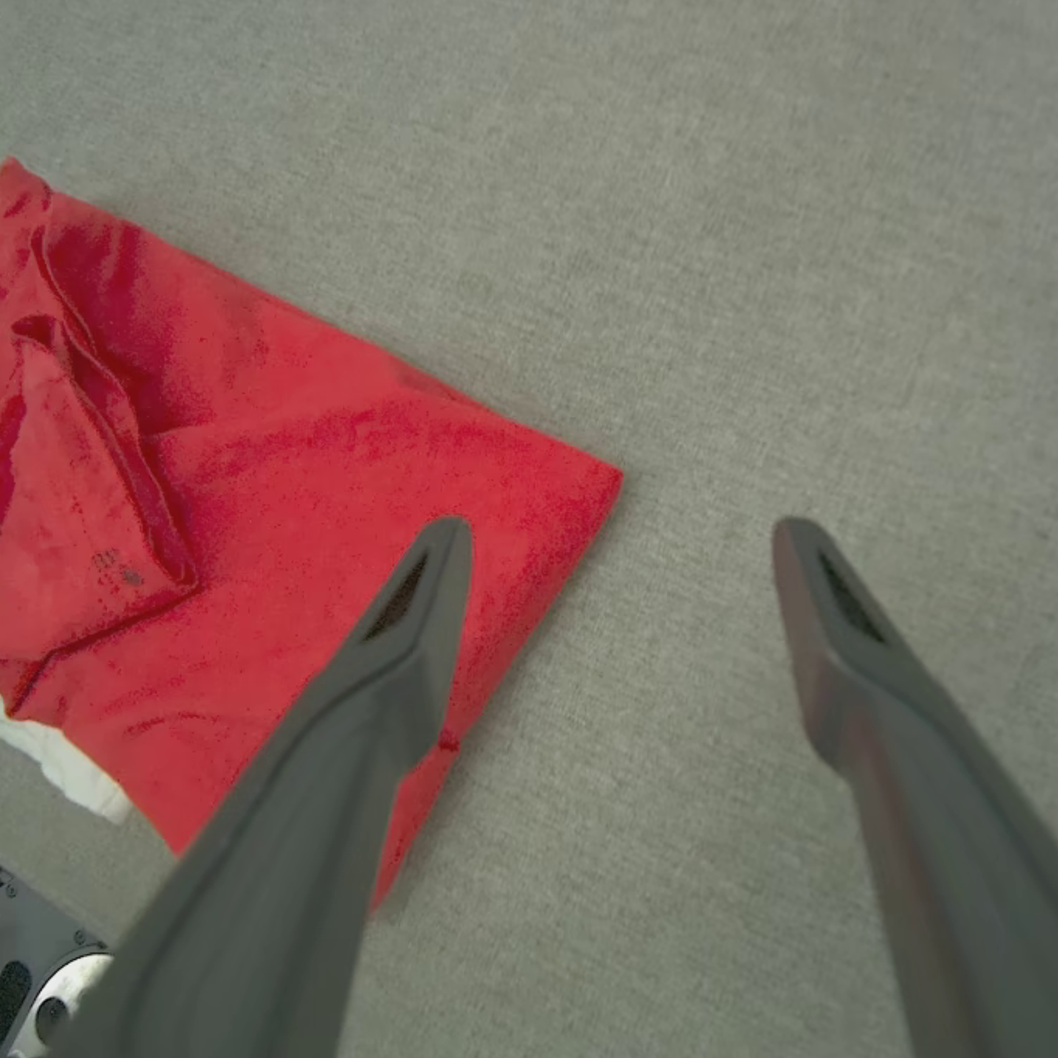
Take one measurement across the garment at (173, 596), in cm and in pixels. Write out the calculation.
True size: about 16.5 cm
Opposite edges: (71, 798), (315, 319)
Size in the image = sqrt((315 - 71)^2 + (798 - 319)^2) = 538 px
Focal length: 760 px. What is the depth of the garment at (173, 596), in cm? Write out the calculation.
Depth = focal length * true size / size in the image = 760 * 16.5 / 538 = 23.3 cm
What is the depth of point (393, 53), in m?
0.271
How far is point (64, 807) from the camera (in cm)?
24.4
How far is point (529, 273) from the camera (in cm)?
24.0
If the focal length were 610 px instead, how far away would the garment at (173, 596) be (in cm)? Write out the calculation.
Depth = focal length * true size / size in the image = 610 * 16.5 / 538 = 18.7 cm
